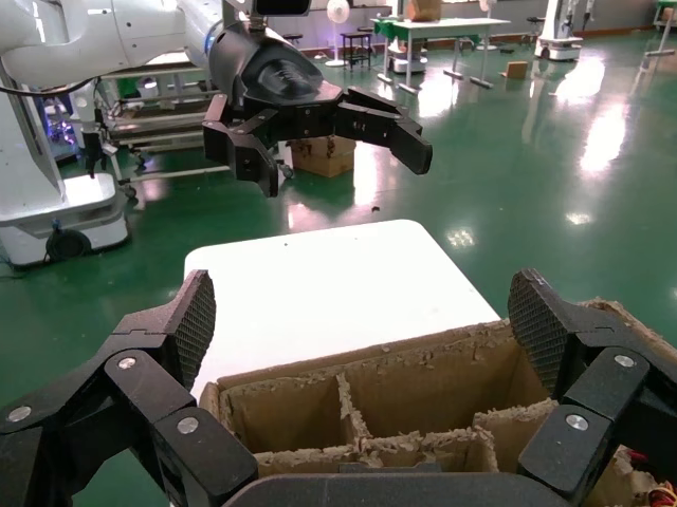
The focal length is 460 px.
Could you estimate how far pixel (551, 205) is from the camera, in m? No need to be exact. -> 2.8 m, roughly.
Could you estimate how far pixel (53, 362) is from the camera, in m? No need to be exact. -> 1.7 m, roughly.
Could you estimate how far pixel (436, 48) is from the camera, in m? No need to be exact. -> 7.0 m, roughly.
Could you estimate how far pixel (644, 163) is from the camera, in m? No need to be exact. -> 3.2 m, roughly.
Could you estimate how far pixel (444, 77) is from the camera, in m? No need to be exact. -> 5.5 m, roughly.
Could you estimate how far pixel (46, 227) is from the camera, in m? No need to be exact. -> 2.1 m, roughly.
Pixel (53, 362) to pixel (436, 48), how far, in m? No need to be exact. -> Roughly 6.8 m.
